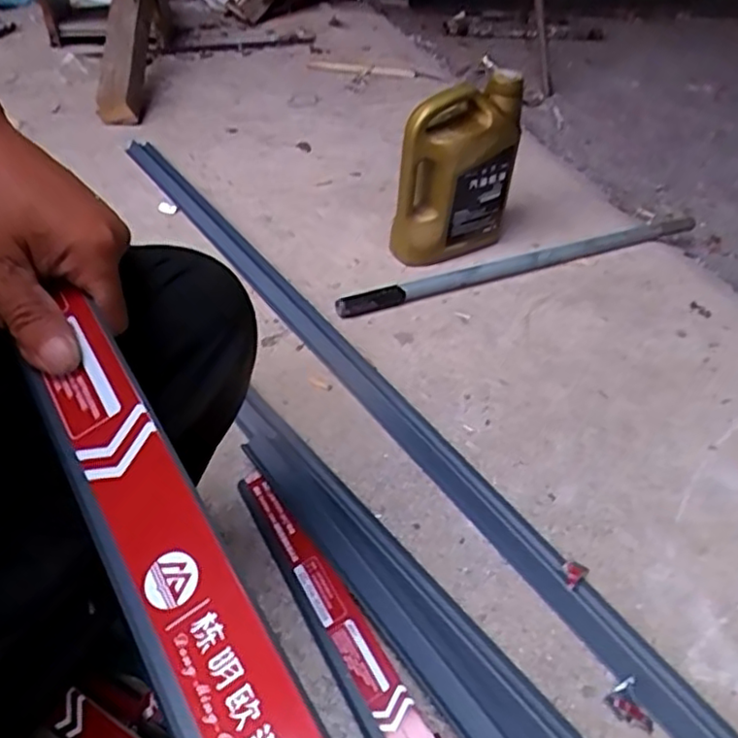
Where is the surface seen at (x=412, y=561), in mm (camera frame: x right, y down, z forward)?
(45, 199, 678)

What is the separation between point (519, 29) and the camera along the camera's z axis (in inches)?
67.62

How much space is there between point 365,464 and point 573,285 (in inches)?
18.60

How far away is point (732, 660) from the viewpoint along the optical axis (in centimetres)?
63.5

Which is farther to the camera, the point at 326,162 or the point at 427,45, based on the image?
the point at 427,45

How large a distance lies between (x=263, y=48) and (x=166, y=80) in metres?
0.27

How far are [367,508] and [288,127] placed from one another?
0.89 metres

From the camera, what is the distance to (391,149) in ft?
3.97

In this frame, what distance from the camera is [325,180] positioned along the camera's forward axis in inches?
46.07

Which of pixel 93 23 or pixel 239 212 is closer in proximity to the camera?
pixel 239 212

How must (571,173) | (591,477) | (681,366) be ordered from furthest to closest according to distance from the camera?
(571,173) > (681,366) > (591,477)

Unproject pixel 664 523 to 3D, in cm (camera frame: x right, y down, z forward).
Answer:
(33.0, 17.3, 73.2)

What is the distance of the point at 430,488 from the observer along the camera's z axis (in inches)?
29.76

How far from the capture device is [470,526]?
0.72m

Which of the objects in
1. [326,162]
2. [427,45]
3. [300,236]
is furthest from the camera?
[427,45]

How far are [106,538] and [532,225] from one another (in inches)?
40.09

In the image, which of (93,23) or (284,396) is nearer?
(284,396)

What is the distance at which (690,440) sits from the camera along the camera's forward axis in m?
0.81

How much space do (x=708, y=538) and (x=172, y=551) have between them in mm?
648

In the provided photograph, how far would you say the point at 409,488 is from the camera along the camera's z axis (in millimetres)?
751

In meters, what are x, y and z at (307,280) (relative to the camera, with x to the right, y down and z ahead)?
(-0.094, -0.135, 1.000)

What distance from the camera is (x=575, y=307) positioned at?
979 mm

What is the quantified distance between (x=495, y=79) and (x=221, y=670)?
872 mm
